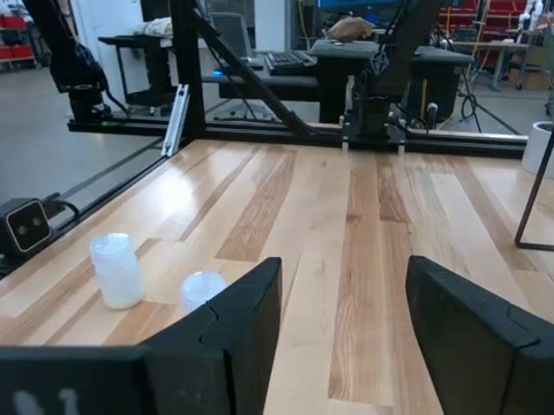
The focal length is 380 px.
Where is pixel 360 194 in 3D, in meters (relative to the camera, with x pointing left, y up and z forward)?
(-0.124, 0.019, 0.546)

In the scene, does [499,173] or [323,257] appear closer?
[323,257]

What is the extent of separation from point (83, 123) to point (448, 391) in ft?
3.350

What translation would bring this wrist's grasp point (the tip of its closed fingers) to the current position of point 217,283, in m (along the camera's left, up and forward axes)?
(0.062, -0.034, 0.165)

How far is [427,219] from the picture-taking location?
0.473 m

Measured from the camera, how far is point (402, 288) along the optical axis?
0.351m

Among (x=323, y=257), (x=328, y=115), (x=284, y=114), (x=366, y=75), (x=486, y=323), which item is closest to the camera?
(x=486, y=323)

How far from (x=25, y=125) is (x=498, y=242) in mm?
3759

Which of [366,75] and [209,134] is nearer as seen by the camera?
[366,75]

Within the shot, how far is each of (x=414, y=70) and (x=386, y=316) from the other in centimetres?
117.5

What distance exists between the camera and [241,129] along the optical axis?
0.837m

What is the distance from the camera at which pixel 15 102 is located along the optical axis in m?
3.948

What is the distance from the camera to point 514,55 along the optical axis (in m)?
3.784

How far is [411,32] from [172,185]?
439 mm

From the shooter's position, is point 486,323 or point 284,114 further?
point 284,114

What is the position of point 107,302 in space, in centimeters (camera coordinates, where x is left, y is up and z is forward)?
(14.5, -8.3, 33.5)

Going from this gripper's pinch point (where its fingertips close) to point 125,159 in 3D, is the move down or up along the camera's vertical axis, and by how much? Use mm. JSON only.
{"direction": "up", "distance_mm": 109}

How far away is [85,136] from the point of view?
93.7 centimetres

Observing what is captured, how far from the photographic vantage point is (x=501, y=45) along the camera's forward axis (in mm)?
3679

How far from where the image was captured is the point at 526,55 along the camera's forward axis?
3689mm

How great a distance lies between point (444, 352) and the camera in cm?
7.7

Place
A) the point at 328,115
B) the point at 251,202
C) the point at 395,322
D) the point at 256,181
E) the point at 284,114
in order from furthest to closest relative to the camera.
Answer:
the point at 328,115 > the point at 284,114 > the point at 256,181 > the point at 251,202 > the point at 395,322

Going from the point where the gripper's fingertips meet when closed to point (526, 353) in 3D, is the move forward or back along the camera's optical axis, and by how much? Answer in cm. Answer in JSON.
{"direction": "back", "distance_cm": 5.4}

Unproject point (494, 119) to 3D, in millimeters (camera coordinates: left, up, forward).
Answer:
(-1713, 696, 2808)

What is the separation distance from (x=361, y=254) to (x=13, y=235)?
0.353 m

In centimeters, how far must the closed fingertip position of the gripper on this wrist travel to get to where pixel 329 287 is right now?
25.7

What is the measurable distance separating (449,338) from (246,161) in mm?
619
